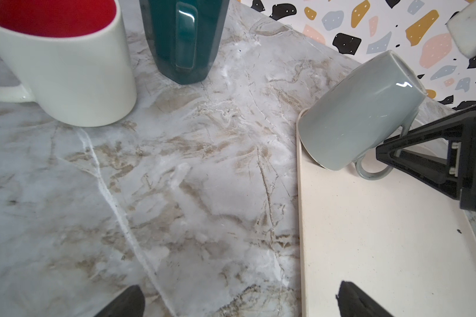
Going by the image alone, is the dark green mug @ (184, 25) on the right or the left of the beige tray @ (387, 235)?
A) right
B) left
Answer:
B
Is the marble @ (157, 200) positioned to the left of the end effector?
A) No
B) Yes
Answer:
B
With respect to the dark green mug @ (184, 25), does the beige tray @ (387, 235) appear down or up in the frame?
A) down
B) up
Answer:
A
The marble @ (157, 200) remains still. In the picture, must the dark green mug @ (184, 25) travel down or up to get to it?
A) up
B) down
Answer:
B
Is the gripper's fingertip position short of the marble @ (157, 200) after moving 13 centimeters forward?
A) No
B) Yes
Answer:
A
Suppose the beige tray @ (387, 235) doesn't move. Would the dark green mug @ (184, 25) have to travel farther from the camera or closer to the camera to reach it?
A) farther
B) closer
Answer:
A
